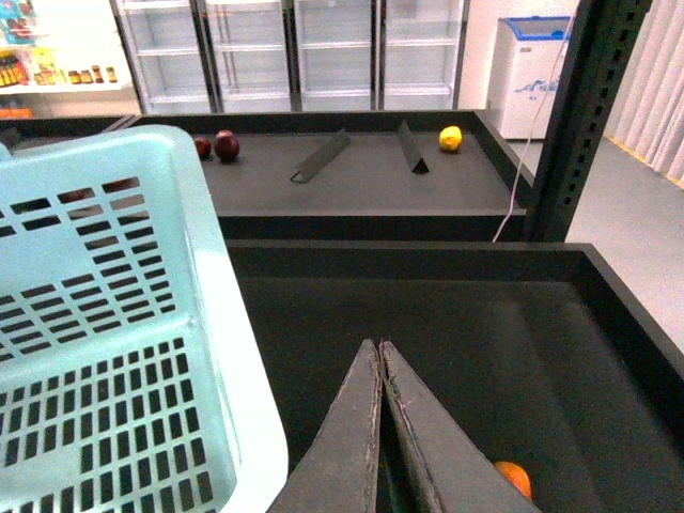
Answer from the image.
Operator: From the viewpoint of this shot, is the black bin near column 599, row 322 under 30 cm away? Return JSON.
Robot: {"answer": false}
Operator: How far does the camera sit from the spot at pixel column 451, row 125? In cm, please. Return JSON.
Robot: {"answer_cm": 138.1}
Operator: Check whether the distance from the camera to the black post near column 583, row 107 exceeds 39 cm. Return JSON.
Robot: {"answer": true}
Operator: distance camera the yellow fruit near column 450, row 138
In cm, please. Return JSON.
Robot: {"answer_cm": 122.6}
